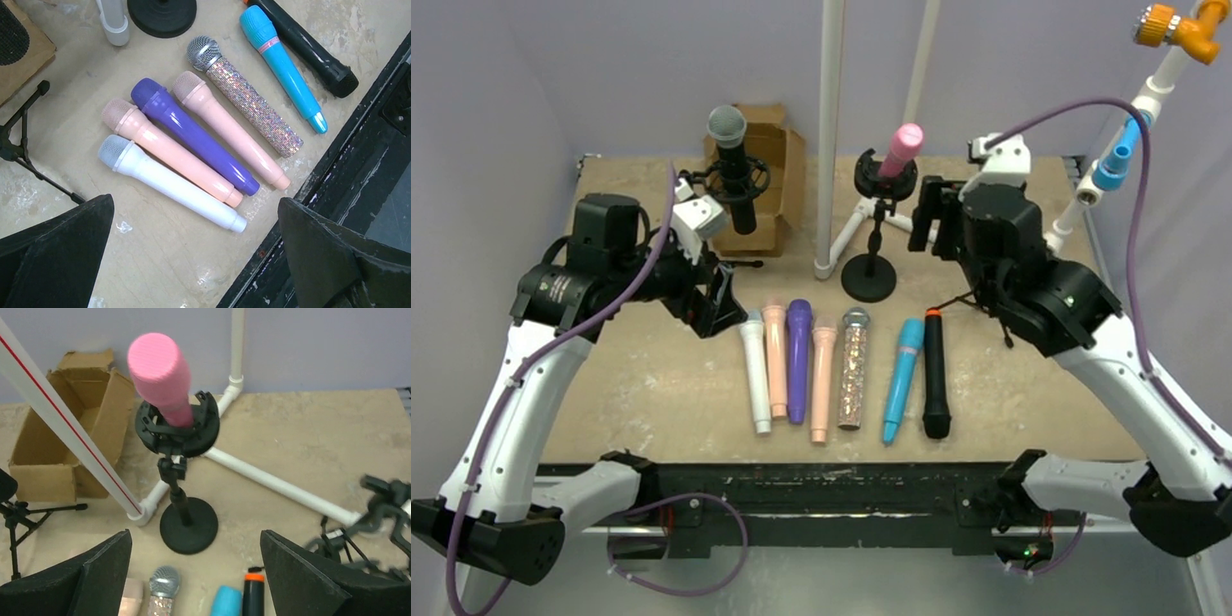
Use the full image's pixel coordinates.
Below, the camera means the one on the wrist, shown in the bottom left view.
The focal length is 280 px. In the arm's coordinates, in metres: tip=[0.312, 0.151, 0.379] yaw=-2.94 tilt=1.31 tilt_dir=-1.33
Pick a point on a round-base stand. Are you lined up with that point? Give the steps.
Round-base stand: at (189, 529)
Spot straight below the gripper: (226, 604)
Gap right in the image ≈ -0.062 m
Gap up in the image ≈ 0.128 m
Image right, in the arm's axes = (cos(yaw), sin(yaw)) = (cos(-2.94), sin(-2.94)) = (-0.980, -0.200)
Image up, in the arm's axes = (-sin(yaw), cos(yaw)) = (0.200, -0.980)
Move = gap right × image right + gap up × image up = -0.062 × (-0.980, -0.200) + 0.128 × (0.200, -0.980) = (0.086, -0.113) m
Goal = tip + move = (0.312, 0.151) + (0.086, -0.113) = (0.398, 0.038) m
Distance to move = √(0.086² + (-0.113)²) = 0.142 m
Lined up (within 0.02 m)? 0.142 ≥ 0.02, so no
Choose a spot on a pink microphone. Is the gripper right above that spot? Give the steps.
Pink microphone: at (160, 375)
Spot straight below the gripper: (226, 604)
Gap right in the image ≈ -0.021 m
Gap up in the image ≈ 0.106 m
Image right, in the arm's axes = (cos(yaw), sin(yaw)) = (cos(-2.94), sin(-2.94)) = (-0.980, -0.200)
Image up, in the arm's axes = (-sin(yaw), cos(yaw)) = (0.200, -0.980)
Move = gap right × image right + gap up × image up = -0.021 × (-0.980, -0.200) + 0.106 × (0.200, -0.980) = (0.042, -0.100) m
Goal = tip + move = (0.312, 0.151) + (0.042, -0.100) = (0.354, 0.051) m
Distance to move = √(0.042² + (-0.100)²) = 0.108 m
Lined up (within 0.02 m)? 0.108 ≥ 0.02, so no
